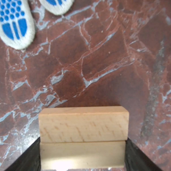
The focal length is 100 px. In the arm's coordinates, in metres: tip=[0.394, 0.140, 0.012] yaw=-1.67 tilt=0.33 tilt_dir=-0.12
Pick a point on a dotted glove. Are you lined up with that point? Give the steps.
Dotted glove: at (12, 26)
Where the gripper would land: (80, 141)
Error right in the picture ≈ -0.054 m
Error up in the picture ≈ 0.096 m
Picture right, in the arm's axes = (cos(yaw), sin(yaw)) = (cos(-1.67), sin(-1.67)) = (-0.099, -0.995)
Picture up, in the arm's axes = (-sin(yaw), cos(yaw)) = (0.995, -0.099)
Move = error right * picture right + error up * picture up = -0.054 * (-0.099, -0.995) + 0.096 * (0.995, -0.099) = (0.101, 0.044) m
New position = tip + move = (0.394, 0.140) + (0.101, 0.044) = (0.495, 0.184) m
Distance to move = sqrt(0.101^2 + 0.044^2) = 0.110 m
Lined up (within 0.02 m)? 0.110 >= 0.02, so no
